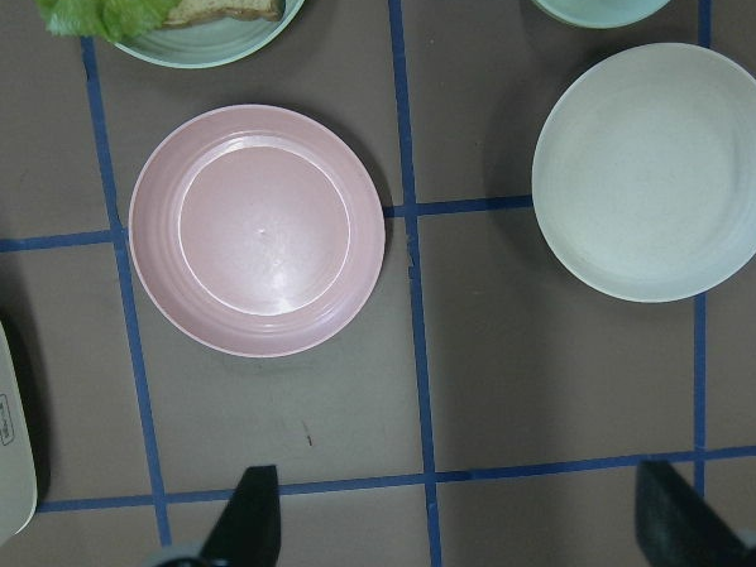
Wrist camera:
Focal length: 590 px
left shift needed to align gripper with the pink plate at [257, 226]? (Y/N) Y.
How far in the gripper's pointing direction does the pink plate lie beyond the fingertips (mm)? 335mm.
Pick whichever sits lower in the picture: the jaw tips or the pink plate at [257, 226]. The jaw tips.
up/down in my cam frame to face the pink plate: Up.
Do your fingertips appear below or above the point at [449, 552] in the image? Above.
